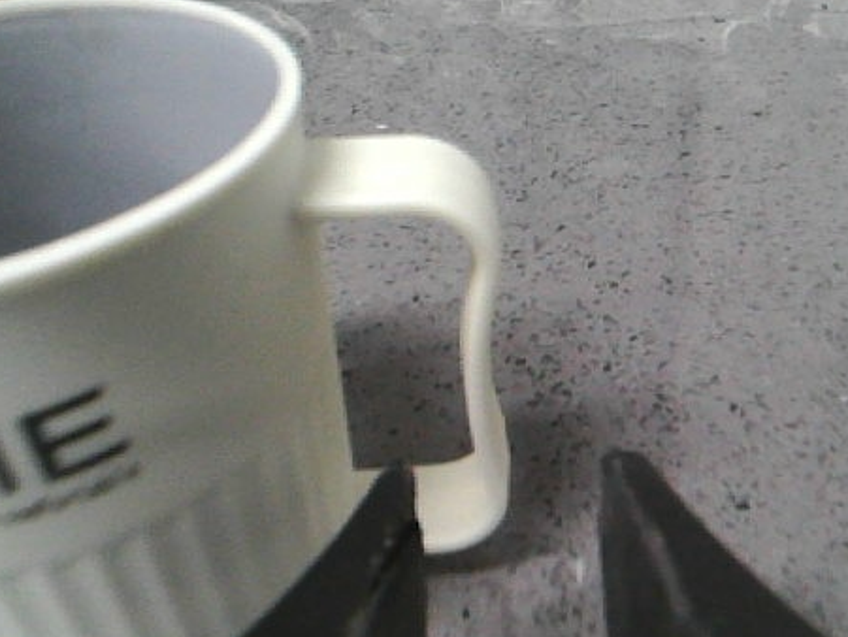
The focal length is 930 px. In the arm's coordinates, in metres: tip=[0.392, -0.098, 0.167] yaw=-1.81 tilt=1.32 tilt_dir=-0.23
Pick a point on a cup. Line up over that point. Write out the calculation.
Cup: at (89, 374)
Where the gripper would land: below the picture
Gap right in the picture ≈ -0.043 m
Gap up in the picture ≈ -0.003 m
Picture right, in the arm's axes = (cos(yaw), sin(yaw)) = (cos(-1.81), sin(-1.81)) = (-0.237, -0.972)
Picture up, in the arm's axes = (-sin(yaw), cos(yaw)) = (0.972, -0.237)
Move = gap right * picture right + gap up * picture up = -0.043 * (-0.237, -0.972) + (-0.003) * (0.972, -0.237) = (0.007, 0.043) m
New position = tip + move = (0.392, -0.098) + (0.007, 0.043) = (0.399, -0.055) m
Length of the move = sqrt(0.007^2 + 0.043^2) = 0.044 m
Lined up to begin with (within 0.02 m)? 0.044 >= 0.02, so no
